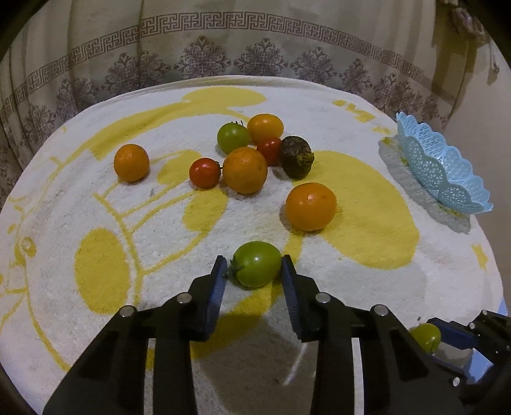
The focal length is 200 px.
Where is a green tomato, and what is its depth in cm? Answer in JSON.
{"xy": [256, 263], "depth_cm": 10.9}
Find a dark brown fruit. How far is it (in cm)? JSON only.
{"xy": [296, 157], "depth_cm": 16.8}
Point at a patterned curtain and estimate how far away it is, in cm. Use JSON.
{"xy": [255, 57], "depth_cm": 38.4}
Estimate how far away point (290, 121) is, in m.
0.260
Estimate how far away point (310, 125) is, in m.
0.258
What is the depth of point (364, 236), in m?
0.150
